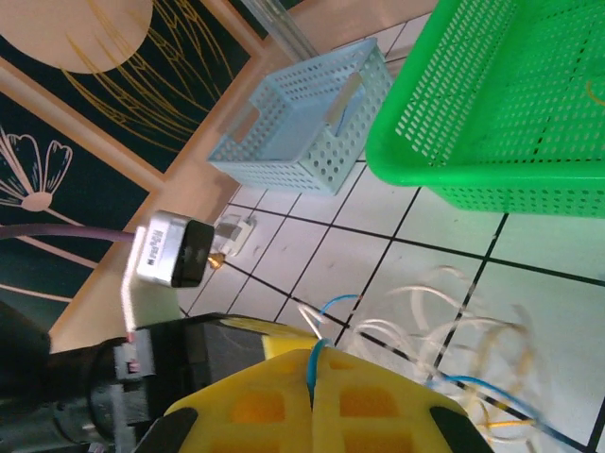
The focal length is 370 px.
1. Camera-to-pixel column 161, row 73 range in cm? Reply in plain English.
I'd estimate 68.3 cm.
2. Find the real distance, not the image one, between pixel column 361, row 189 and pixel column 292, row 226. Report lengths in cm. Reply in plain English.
Roughly 11.4 cm.
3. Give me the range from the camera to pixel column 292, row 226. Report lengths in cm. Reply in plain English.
52.0 cm.
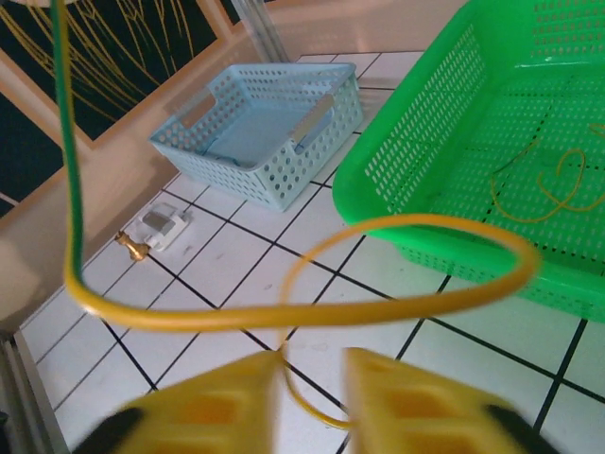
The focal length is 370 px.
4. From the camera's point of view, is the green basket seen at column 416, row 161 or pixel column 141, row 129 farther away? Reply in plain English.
Pixel column 141, row 129 lies farther out.
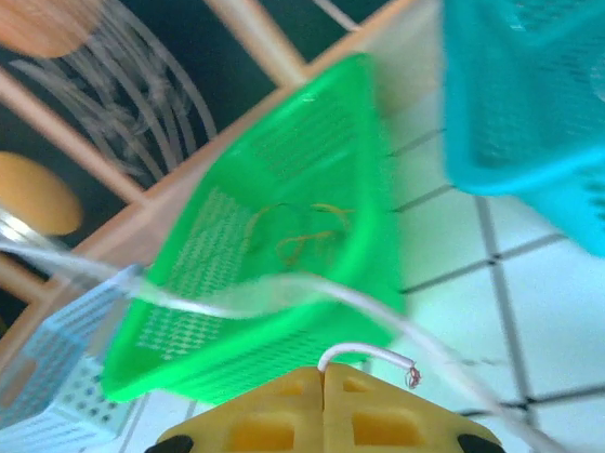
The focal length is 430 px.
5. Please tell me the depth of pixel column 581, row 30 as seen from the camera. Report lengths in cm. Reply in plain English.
Looks like 38.0 cm.
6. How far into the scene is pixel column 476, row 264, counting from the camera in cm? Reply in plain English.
28.8 cm.
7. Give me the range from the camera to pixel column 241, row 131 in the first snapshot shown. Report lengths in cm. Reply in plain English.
I'd estimate 69.0 cm.
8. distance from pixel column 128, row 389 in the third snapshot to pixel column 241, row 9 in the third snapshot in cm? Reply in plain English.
About 41.5 cm.
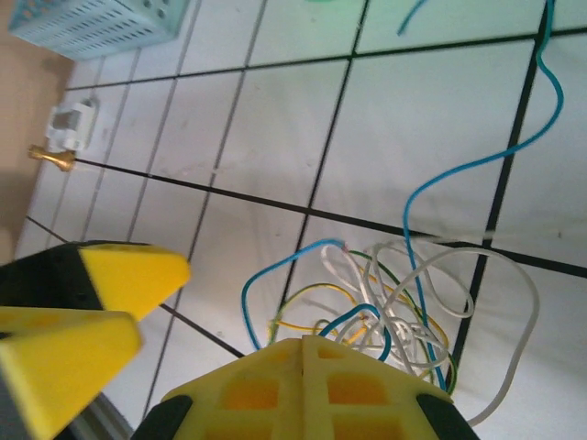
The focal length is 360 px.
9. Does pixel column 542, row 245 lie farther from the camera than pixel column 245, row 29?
no
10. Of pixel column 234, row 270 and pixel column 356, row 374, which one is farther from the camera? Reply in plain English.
Pixel column 234, row 270 is the more distant one.
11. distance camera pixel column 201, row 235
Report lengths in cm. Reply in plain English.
Depth: 27.9 cm.
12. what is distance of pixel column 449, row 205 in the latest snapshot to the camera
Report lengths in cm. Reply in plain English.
Roughly 17.1 cm from the viewpoint.
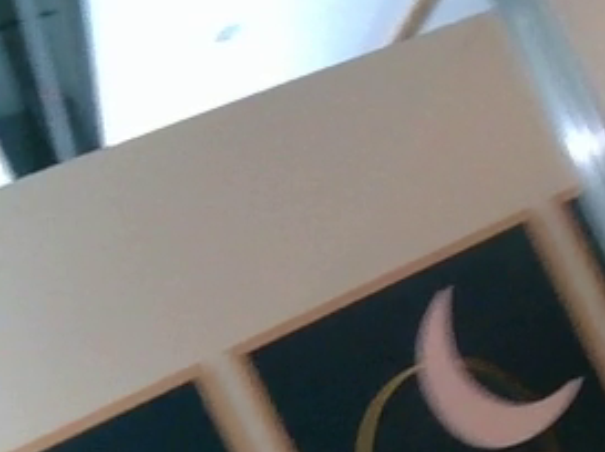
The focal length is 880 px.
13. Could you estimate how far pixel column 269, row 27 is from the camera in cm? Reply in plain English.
I'd say 350.8 cm.
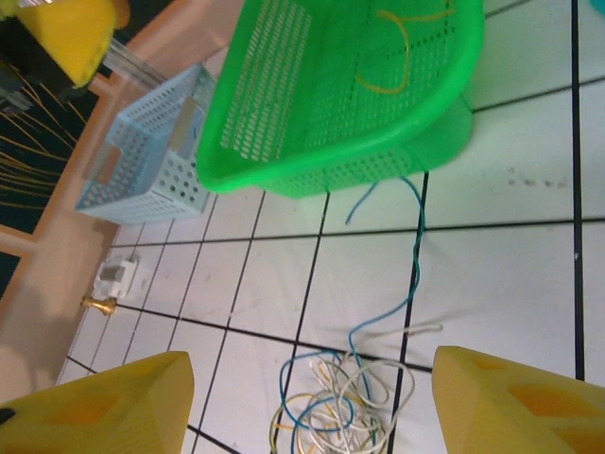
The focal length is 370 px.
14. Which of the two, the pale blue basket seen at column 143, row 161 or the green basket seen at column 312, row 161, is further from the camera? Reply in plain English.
The pale blue basket.
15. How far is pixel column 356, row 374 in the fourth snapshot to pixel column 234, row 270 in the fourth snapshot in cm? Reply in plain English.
Approximately 18.7 cm.
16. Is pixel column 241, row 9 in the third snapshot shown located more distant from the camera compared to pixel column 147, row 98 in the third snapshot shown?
no
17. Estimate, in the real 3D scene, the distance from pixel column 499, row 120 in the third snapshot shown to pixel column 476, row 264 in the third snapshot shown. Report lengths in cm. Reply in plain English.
About 9.7 cm.
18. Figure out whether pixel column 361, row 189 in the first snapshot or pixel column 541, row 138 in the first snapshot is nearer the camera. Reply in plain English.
Pixel column 541, row 138 in the first snapshot is in front.
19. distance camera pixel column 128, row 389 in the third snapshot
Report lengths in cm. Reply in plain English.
Around 28.9 cm.
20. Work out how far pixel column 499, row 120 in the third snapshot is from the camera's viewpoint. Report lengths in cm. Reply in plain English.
Maybe 24.9 cm.
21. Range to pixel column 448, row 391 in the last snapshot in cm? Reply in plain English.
8.3 cm from the camera.
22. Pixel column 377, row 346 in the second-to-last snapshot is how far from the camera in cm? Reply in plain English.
That's 79.0 cm.
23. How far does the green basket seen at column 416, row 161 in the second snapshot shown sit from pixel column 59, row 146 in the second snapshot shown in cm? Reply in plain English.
I get 55.2 cm.
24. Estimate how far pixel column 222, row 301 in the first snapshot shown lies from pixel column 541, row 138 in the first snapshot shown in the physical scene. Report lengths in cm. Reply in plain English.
They're about 42.6 cm apart.
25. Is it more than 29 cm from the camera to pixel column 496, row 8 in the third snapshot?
yes
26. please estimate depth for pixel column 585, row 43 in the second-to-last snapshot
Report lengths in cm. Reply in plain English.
Roughly 83.9 cm from the viewpoint.
